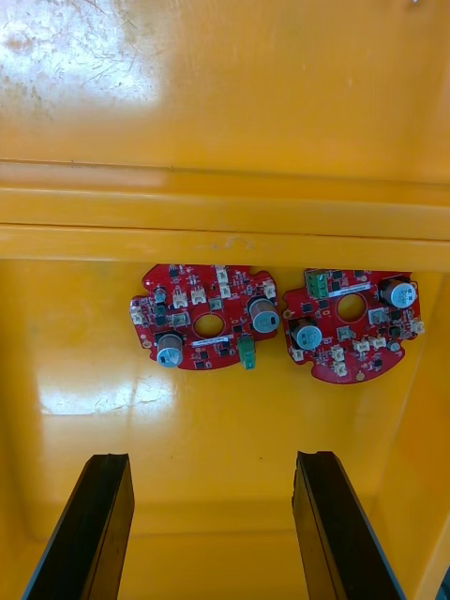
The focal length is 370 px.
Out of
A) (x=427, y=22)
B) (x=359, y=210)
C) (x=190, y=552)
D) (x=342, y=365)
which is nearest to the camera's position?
(x=359, y=210)

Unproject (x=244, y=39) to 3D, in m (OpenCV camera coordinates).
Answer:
(0.014, -0.128, 0.185)

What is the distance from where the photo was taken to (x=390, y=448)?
0.299 metres

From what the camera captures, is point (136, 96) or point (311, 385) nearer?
point (136, 96)

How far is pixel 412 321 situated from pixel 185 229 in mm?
173

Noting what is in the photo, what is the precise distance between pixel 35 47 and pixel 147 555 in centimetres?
37.2

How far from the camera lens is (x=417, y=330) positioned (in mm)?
242

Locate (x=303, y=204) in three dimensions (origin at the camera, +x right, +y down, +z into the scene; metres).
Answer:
(0.037, -0.036, 0.155)

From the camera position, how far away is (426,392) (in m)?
0.262

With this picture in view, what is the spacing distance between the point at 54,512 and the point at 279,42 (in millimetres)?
373

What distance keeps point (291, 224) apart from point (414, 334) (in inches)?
5.67

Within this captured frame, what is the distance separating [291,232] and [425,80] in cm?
12.7

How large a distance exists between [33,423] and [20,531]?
0.358 feet

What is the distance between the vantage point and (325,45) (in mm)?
189

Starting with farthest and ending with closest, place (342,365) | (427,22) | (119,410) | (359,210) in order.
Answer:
1. (119,410)
2. (342,365)
3. (427,22)
4. (359,210)

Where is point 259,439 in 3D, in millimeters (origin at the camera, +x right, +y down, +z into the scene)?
(34, 116, 287)

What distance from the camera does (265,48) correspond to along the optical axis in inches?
7.38

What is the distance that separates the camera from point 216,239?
0.518 ft

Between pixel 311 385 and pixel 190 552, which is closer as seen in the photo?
pixel 311 385

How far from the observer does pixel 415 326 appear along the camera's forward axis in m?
0.242

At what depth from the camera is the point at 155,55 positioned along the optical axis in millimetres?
185

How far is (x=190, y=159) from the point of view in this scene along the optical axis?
0.674 feet

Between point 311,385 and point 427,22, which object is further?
point 311,385
